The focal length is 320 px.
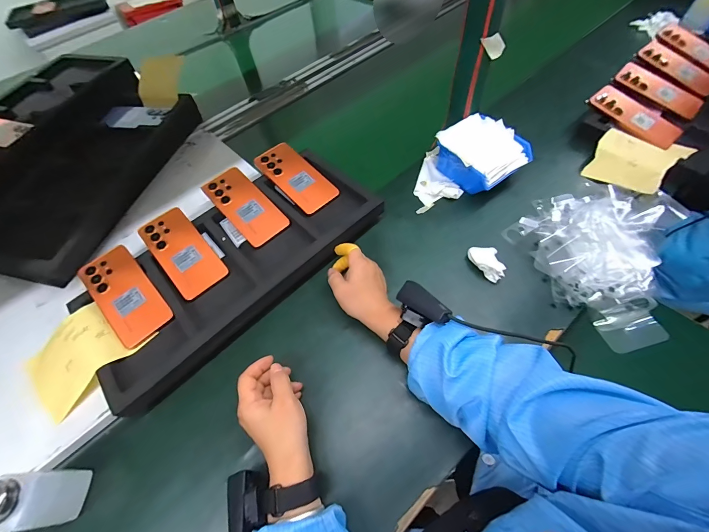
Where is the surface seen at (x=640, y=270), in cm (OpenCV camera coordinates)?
(42.7, 0.7, 47.4)

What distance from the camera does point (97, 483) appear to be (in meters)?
0.405

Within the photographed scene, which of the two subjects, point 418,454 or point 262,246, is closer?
point 418,454

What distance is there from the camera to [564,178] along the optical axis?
1.933ft

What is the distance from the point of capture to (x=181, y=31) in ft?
4.437

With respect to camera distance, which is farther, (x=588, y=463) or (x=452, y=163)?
(x=452, y=163)

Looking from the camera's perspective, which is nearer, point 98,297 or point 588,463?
point 588,463

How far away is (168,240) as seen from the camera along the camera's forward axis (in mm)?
534

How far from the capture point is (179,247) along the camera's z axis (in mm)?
530

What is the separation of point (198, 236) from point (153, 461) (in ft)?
1.084

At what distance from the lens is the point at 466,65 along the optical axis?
53.5 cm

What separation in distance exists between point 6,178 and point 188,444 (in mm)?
628

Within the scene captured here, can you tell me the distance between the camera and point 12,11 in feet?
5.421

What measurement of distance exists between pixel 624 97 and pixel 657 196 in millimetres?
263

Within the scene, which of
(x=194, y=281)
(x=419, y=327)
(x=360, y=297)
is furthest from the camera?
(x=194, y=281)

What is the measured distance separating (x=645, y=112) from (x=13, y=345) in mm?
1210

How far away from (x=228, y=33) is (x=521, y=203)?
1149mm

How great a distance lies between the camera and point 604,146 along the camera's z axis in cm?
58.5

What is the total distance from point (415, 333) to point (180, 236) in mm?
417

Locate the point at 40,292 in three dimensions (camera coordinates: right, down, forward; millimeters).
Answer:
(-560, 48, 566)

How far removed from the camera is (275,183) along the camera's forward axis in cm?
59.2

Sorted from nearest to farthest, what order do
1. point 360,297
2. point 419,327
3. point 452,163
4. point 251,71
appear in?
point 419,327
point 360,297
point 452,163
point 251,71

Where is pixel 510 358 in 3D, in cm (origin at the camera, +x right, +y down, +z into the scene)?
(17.4, 10.2, 35.3)
